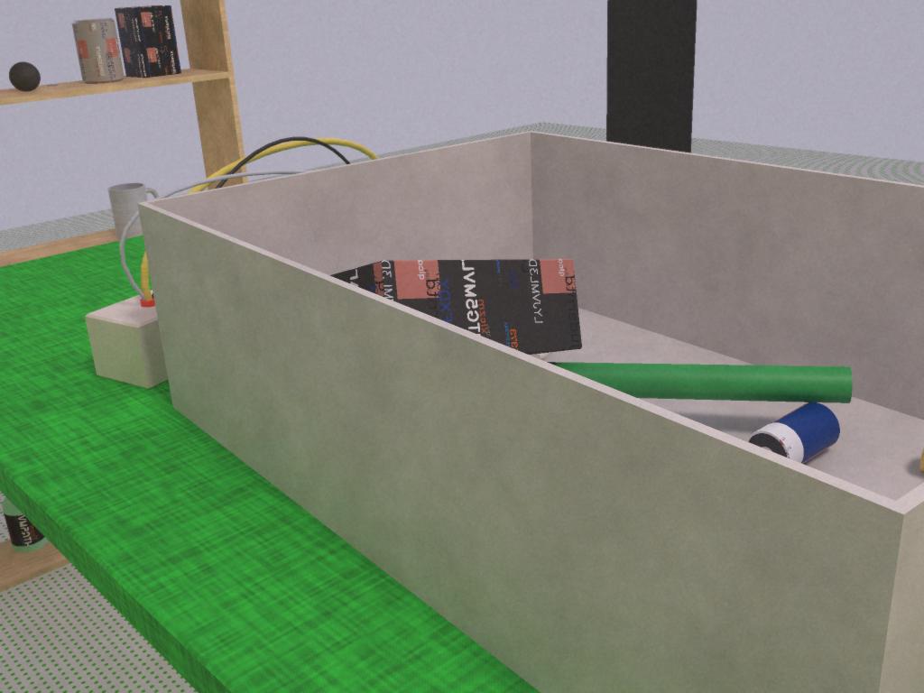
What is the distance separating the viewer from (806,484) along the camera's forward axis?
300 millimetres

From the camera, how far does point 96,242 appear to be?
6.023 feet

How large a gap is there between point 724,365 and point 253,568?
0.344 meters

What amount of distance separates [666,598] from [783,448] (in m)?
0.275

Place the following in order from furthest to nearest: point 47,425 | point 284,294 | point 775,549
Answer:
point 47,425, point 284,294, point 775,549

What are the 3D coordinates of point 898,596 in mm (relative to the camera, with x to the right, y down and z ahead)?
(132, 76, 289)

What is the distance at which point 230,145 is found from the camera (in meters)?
1.922

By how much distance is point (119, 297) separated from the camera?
1.064 meters

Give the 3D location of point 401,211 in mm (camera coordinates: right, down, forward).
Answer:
(-55, -122, 866)

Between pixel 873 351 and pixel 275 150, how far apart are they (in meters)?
0.576

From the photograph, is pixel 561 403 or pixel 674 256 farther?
pixel 674 256

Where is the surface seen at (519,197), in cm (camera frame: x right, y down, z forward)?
(5.7, -14.9, 95.1)

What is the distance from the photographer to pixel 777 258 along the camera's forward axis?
752 millimetres

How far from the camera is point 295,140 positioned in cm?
94.6

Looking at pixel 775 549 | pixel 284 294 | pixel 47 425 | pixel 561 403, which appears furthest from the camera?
pixel 47 425

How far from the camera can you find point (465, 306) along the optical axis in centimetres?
62.9

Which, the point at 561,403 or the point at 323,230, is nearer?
the point at 561,403

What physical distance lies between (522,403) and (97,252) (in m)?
0.995

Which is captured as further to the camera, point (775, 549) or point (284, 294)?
point (284, 294)

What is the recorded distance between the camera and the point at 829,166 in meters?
4.973

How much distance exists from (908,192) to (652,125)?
7.846 feet

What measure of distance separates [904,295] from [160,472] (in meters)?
0.544

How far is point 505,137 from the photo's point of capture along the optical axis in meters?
0.920
